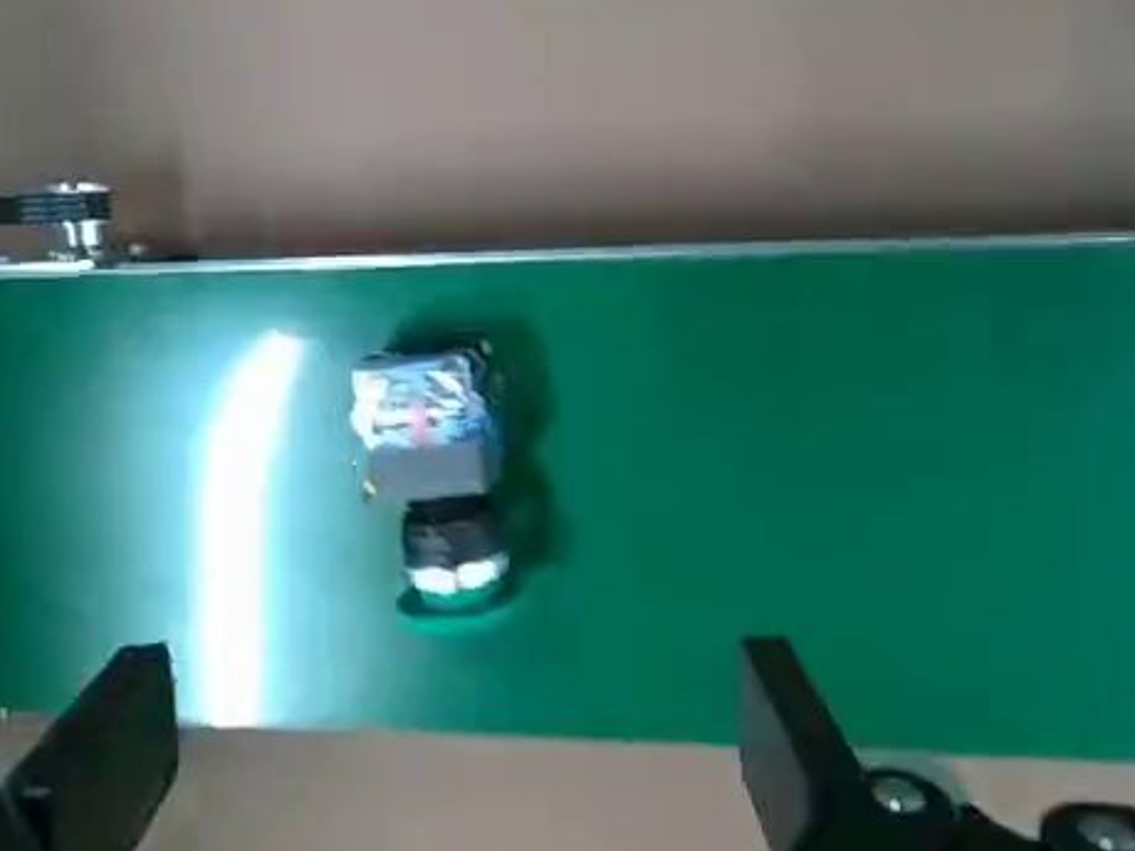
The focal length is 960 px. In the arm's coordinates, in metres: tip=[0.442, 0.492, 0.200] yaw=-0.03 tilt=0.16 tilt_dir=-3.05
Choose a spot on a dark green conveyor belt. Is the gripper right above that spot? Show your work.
Dark green conveyor belt: at (911, 483)
Spot straight below the gripper: (560, 438)
Gap right in the picture ≈ 0.098 m
Gap up in the picture ≈ -0.010 m
Picture right, in the arm's axes = (cos(yaw), sin(yaw)) = (cos(-0.03), sin(-0.03)) = (1.000, -0.030)
Picture up, in the arm's axes = (-sin(yaw), cos(yaw)) = (0.030, 1.000)
Move = gap right * picture right + gap up * picture up = 0.098 * (1.000, -0.030) + (-0.010) * (0.030, 1.000) = (0.098, -0.013) m
Target = tip + move = (0.442, 0.492) + (0.098, -0.013) = (0.540, 0.479) m
Length of the move = sqrt(0.098^2 + (-0.013)^2) = 0.099 m
Lined up (within 0.02 m)? 0.099 >= 0.02, so no
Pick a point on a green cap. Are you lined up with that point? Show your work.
Green cap: at (458, 602)
Spot straight below the gripper: (560, 438)
Gap right in the picture ≈ -0.029 m
Gap up in the picture ≈ -0.047 m
Picture right, in the arm's axes = (cos(yaw), sin(yaw)) = (cos(-0.03), sin(-0.03)) = (1.000, -0.030)
Picture up, in the arm's axes = (-sin(yaw), cos(yaw)) = (0.030, 1.000)
Move = gap right * picture right + gap up * picture up = -0.029 * (1.000, -0.030) + (-0.047) * (0.030, 1.000) = (-0.030, -0.046) m
Target = tip + move = (0.442, 0.492) + (-0.030, -0.046) = (0.412, 0.446) m
Length of the move = sqrt((-0.030)^2 + (-0.046)^2) = 0.055 m
Lined up (within 0.02 m)? 0.055 >= 0.02, so no
